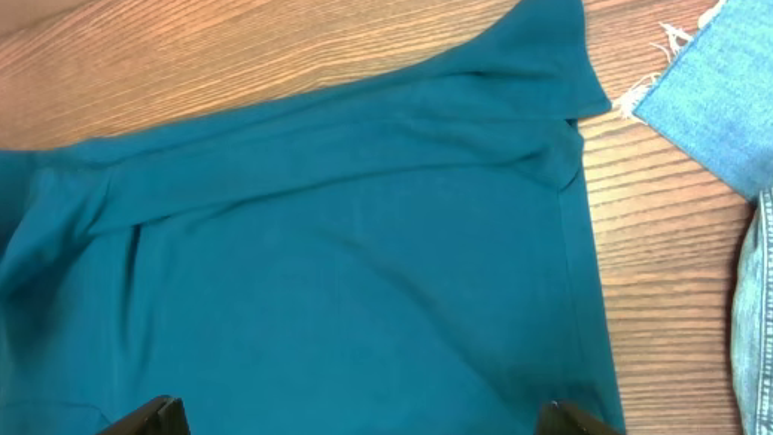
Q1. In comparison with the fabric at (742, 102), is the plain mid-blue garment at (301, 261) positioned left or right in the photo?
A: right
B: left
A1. B: left

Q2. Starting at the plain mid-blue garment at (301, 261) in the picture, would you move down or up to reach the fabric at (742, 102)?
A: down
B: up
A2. B: up

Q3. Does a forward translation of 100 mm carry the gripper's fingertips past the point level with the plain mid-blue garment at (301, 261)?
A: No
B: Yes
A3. A: No

